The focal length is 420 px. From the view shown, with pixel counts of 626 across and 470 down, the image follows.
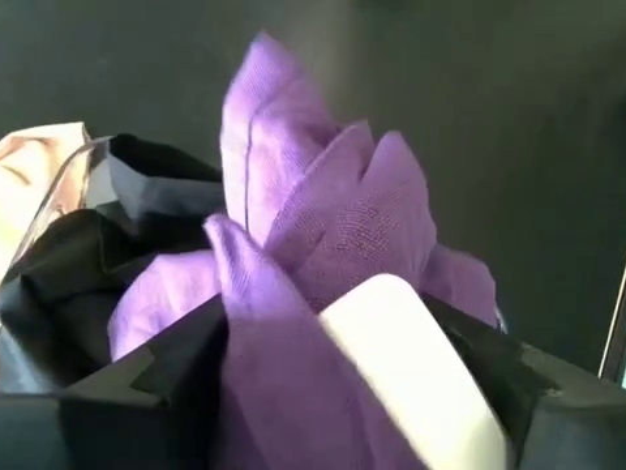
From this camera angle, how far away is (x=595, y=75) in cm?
39.6

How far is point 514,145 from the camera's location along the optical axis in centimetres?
37.4

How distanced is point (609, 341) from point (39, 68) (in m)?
0.518

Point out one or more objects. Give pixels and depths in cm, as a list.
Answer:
- purple towel (317, 216): 10.4 cm

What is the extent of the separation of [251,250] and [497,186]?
33.1 cm

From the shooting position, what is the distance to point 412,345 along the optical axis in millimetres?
77

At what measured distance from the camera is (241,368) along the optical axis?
0.078 meters

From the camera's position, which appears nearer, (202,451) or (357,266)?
(202,451)

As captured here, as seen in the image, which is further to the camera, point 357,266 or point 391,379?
point 357,266

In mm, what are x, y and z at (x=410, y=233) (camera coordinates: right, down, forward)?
(24, 0, 109)

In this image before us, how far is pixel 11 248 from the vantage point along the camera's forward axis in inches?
9.85

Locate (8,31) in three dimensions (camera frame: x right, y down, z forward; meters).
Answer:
(-0.218, -0.145, 0.287)

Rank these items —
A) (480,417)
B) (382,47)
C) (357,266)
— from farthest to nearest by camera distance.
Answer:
(382,47) → (357,266) → (480,417)

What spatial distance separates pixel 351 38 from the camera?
34.4cm

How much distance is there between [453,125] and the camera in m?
0.362

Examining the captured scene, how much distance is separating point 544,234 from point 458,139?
113 mm

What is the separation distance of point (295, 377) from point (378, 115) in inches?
11.93

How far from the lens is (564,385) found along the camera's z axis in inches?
2.48
